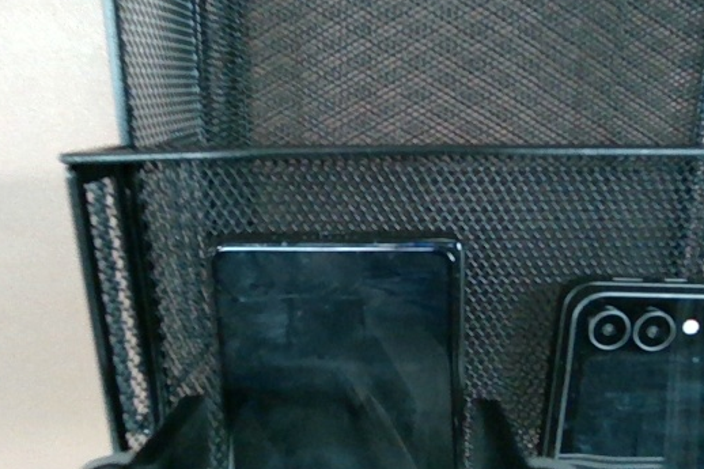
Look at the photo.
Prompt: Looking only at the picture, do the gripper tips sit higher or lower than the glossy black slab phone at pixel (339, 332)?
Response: lower

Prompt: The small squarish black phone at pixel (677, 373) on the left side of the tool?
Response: no

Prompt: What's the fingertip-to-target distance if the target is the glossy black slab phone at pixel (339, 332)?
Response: 32mm

